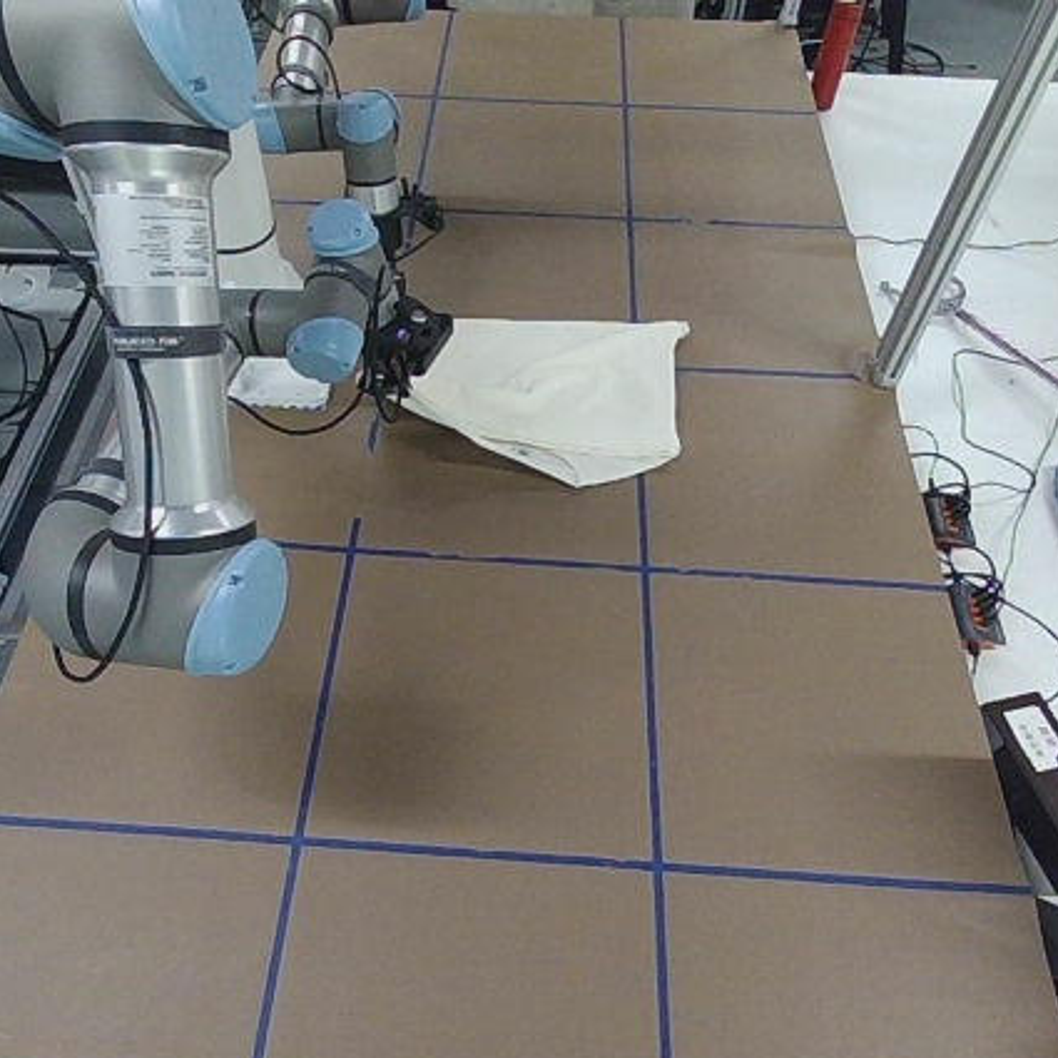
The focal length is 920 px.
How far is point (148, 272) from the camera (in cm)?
66.2
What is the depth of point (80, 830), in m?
1.03
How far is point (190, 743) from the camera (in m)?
1.09
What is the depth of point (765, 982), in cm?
93.8
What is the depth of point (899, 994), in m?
0.93
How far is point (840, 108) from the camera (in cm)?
212.6
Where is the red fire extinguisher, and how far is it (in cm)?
(830, 73), 206.6 cm
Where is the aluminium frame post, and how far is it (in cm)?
(1044, 46), 102.4 cm
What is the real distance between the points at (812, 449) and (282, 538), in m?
0.79
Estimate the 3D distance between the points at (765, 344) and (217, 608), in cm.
111.7
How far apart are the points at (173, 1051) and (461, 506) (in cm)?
74.7
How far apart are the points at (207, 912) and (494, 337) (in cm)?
95.4
